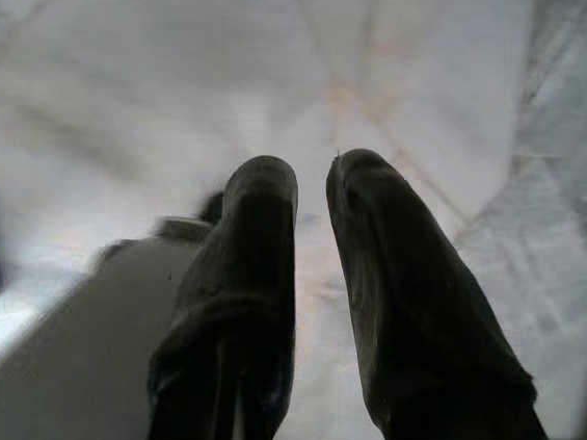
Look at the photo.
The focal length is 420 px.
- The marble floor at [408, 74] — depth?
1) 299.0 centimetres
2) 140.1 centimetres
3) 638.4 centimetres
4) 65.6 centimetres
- 4) 65.6 centimetres
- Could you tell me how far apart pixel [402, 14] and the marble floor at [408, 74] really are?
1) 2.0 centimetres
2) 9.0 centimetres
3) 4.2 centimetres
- 2) 9.0 centimetres
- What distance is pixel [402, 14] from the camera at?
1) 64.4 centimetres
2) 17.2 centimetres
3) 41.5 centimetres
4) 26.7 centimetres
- 1) 64.4 centimetres
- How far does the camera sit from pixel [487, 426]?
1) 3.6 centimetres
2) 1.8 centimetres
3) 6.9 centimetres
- 3) 6.9 centimetres
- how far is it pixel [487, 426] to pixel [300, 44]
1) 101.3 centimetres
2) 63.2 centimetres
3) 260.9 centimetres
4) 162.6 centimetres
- 2) 63.2 centimetres
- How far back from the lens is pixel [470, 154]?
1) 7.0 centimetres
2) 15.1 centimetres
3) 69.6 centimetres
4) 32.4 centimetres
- 3) 69.6 centimetres
